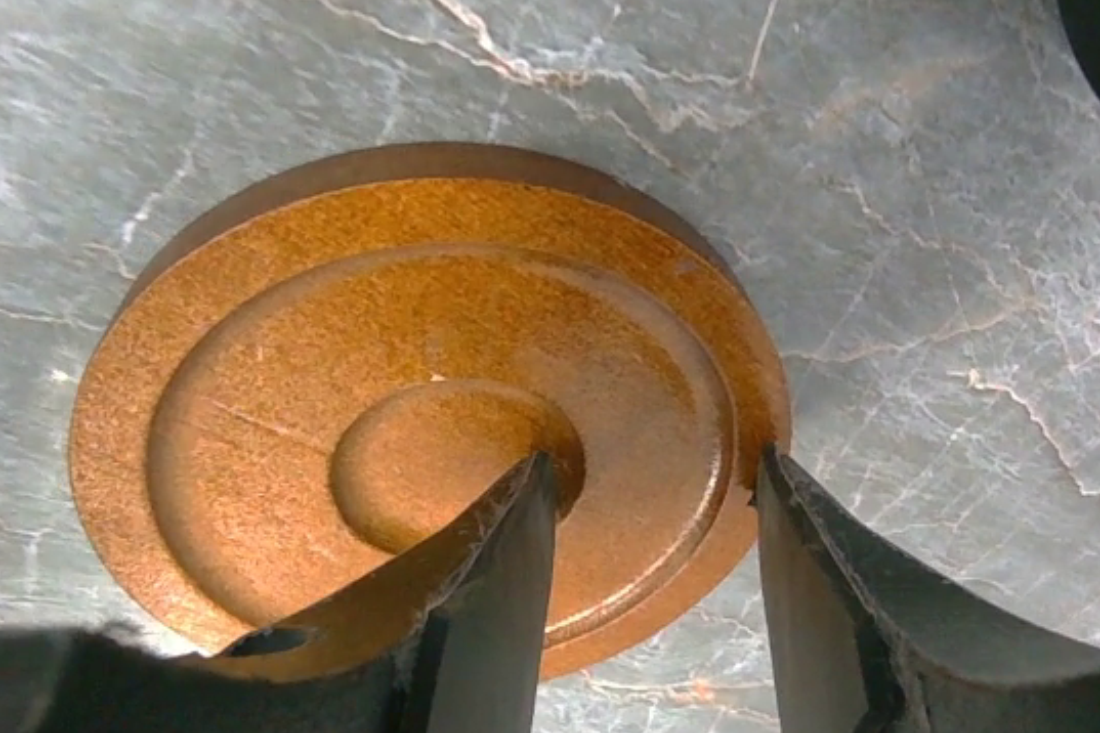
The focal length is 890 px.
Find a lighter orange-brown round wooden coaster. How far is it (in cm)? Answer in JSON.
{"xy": [435, 308], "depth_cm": 12.5}
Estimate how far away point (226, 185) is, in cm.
11.5
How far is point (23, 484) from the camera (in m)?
0.136
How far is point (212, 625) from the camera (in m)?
0.151
